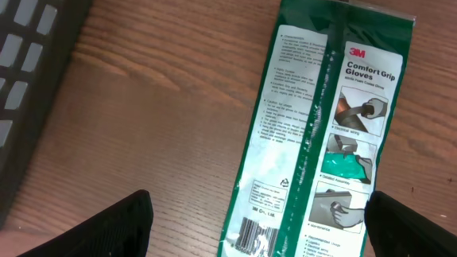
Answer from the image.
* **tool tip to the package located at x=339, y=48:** 20.6 cm
